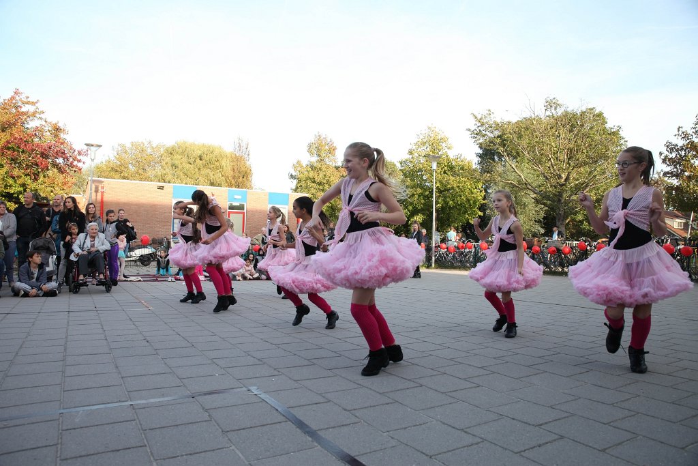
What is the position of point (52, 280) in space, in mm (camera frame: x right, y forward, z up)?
(-6375, 10828, -1027)

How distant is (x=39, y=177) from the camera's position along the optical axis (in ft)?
68.2

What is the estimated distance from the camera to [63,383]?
3840mm

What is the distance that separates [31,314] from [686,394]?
7.98 metres

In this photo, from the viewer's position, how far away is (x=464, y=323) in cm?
713

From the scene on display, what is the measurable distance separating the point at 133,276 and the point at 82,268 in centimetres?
408

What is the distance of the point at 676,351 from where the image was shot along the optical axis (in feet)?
17.1

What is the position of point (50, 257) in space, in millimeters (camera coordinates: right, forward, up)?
(-6132, 10320, -503)

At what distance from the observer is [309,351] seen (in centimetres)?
515

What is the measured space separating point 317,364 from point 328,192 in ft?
5.36

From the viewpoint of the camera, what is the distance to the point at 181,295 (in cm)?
1035

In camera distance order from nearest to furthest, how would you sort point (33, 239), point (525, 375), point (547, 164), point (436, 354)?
1. point (525, 375)
2. point (436, 354)
3. point (33, 239)
4. point (547, 164)

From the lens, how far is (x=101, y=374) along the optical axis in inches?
162

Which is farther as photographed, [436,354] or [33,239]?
[33,239]

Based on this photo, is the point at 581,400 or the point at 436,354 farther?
the point at 436,354

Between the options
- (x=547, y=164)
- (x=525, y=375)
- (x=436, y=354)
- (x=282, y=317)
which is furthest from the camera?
(x=547, y=164)

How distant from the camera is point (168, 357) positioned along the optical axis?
4766mm

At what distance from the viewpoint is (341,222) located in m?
4.66

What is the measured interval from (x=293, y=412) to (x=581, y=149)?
95.1 ft

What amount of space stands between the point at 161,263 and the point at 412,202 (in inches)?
870

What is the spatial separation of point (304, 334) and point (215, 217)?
3.08 meters

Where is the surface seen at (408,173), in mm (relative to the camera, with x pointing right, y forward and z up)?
(4242, 35781, 4218)

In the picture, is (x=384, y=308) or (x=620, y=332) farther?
(x=384, y=308)
